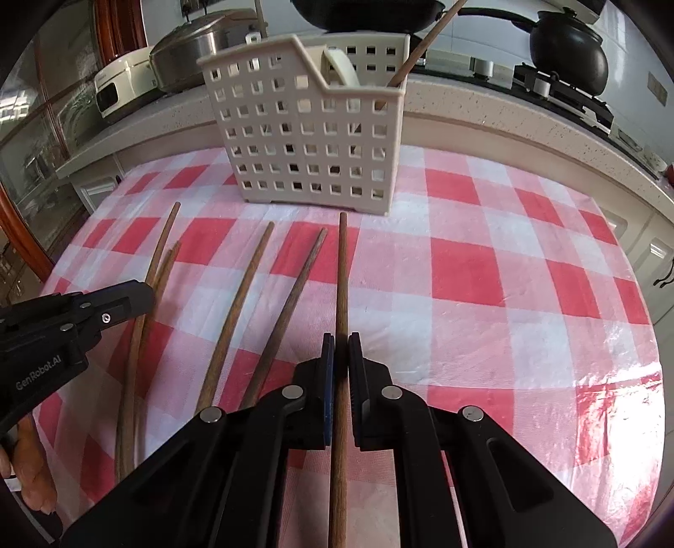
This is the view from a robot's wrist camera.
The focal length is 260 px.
The distance between the lens and the spot at pixel column 393, row 243 is 19.5 cm.
Between the spot at pixel column 247, row 458 and the spot at pixel column 224, row 140, the distance is 22.1 cm.
The difference in camera distance, the spot at pixel column 193, row 117 minus the spot at pixel column 132, row 328, is 12.3 cm.
Comparing the spot at pixel column 224, row 140 and the spot at pixel column 247, row 458, the more distant object is the spot at pixel column 224, row 140.
In camera coordinates, the spot at pixel column 443, row 272 has a depth of 17.5 cm.
